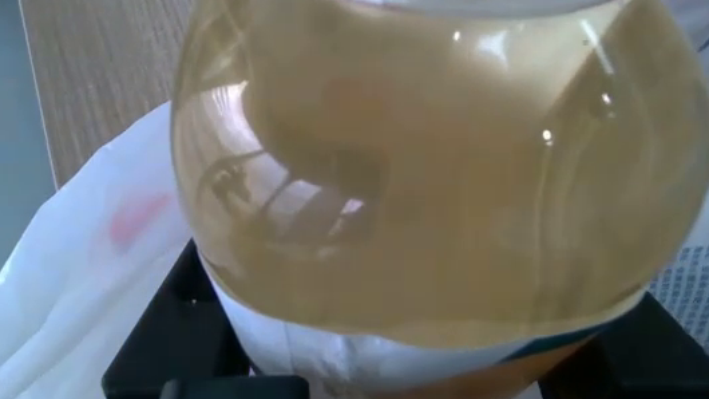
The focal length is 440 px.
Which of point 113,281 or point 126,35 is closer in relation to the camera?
point 113,281

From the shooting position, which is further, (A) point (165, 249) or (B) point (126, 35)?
(B) point (126, 35)

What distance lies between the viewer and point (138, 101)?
0.204 m

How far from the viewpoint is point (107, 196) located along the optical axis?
182 millimetres

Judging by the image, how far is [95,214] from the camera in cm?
17.8

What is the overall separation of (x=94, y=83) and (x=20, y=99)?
103.5 cm

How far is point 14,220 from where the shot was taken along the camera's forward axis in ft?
2.885

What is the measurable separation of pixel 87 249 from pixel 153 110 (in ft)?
0.227

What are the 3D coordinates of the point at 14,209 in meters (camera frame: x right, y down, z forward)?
(-0.716, 0.021, 0.887)

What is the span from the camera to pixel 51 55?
8.49 inches

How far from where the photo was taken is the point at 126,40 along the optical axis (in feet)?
0.719

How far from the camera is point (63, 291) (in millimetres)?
165

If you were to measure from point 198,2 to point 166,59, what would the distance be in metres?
0.039

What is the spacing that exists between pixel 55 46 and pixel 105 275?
133 millimetres

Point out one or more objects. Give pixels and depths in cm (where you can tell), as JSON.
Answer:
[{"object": "bottle", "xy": [448, 150]}, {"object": "bag", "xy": [59, 271], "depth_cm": 16.8}]

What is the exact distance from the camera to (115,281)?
0.168 m

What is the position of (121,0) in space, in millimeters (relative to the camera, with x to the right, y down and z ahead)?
(-127, -108, 230)
